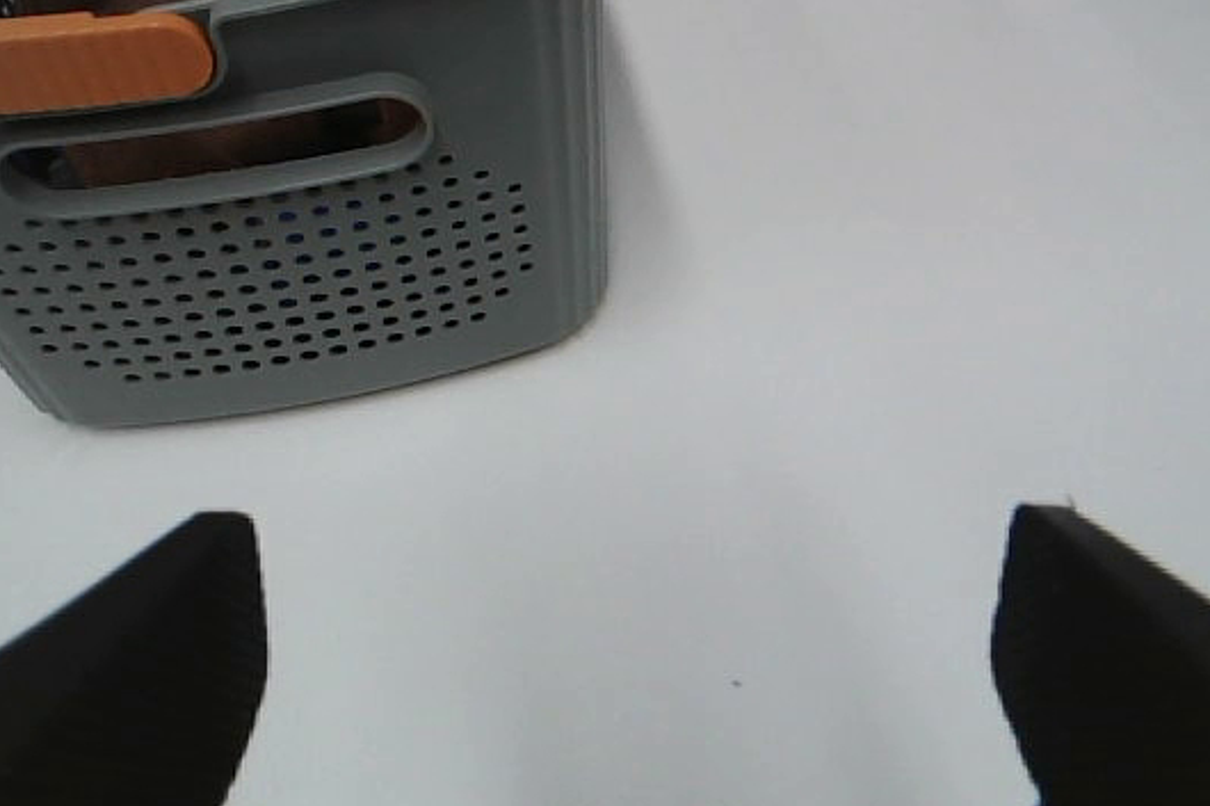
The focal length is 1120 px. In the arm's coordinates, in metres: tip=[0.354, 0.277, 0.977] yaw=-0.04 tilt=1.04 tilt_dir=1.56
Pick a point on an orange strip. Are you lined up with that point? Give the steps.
Orange strip: pixel (51, 62)
Where the gripper would land, going straight down: below the picture
Offset right in the picture ≈ -0.144 m
Offset up in the picture ≈ 0.168 m
Picture right, in the arm's axes = (cos(yaw), sin(yaw)) = (cos(-0.04), sin(-0.04)) = (0.999, -0.040)
Picture up, in the arm's axes = (-sin(yaw), cos(yaw)) = (0.040, 0.999)
Move = offset right × picture right + offset up × picture up = -0.144 × (0.999, -0.040) + 0.168 × (0.040, 0.999) = (-0.137, 0.174) m
New position = tip + move = (0.354, 0.277) + (-0.137, 0.174) = (0.217, 0.451) m
Length of the move = √((-0.137)² + 0.174²) = 0.221 m
Lined up (within 0.02 m)? 0.221 ≥ 0.02, so no
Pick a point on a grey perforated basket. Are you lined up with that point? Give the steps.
Grey perforated basket: pixel (293, 252)
Where the gripper would land, going straight down: below the picture
Offset right in the picture ≈ -0.112 m
Offset up in the picture ≈ 0.186 m
Picture right, in the arm's axes = (cos(yaw), sin(yaw)) = (cos(-0.04), sin(-0.04)) = (0.999, -0.040)
Picture up, in the arm's axes = (-sin(yaw), cos(yaw)) = (0.040, 0.999)
Move = offset right × picture right + offset up × picture up = -0.112 × (0.999, -0.040) + 0.186 × (0.040, 0.999) = (-0.104, 0.190) m
New position = tip + move = (0.354, 0.277) + (-0.104, 0.190) = (0.250, 0.467) m
Length of the move = √((-0.104)² + 0.190²) = 0.217 m
Lined up (within 0.02 m)? 0.217 ≥ 0.02, so no
